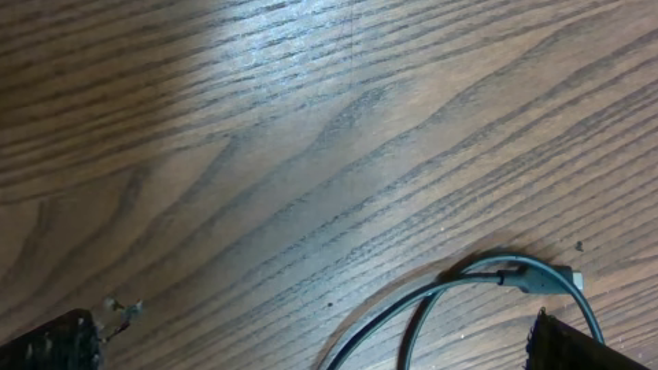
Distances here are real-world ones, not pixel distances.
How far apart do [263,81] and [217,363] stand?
11.3cm

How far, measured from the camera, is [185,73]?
0.459 feet

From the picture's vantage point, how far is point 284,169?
0.520ft

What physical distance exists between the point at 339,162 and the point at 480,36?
68mm

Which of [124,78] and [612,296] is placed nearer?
[124,78]

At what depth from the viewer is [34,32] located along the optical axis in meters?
0.13

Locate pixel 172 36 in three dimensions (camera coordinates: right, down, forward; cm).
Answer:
(-4.8, -4.6, 13.5)

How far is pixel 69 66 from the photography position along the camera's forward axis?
0.13m

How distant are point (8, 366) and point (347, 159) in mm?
117

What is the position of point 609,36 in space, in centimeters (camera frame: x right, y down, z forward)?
(11.0, -5.8, 17.5)

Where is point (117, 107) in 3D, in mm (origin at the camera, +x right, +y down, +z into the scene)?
(-67, -24, 138)

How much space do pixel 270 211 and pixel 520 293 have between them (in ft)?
0.41

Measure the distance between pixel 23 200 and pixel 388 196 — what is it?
125mm

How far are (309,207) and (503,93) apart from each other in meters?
0.09

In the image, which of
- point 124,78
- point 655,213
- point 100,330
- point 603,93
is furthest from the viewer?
point 655,213

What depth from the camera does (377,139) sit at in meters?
0.16

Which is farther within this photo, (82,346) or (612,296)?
(612,296)

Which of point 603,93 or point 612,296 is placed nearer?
point 603,93

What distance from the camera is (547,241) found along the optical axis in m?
0.20

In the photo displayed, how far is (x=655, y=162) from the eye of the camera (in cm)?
20.2

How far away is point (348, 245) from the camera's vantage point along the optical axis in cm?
17.6

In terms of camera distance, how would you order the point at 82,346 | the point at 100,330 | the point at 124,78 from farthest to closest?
1. the point at 100,330
2. the point at 124,78
3. the point at 82,346

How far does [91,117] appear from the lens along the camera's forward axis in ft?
0.45
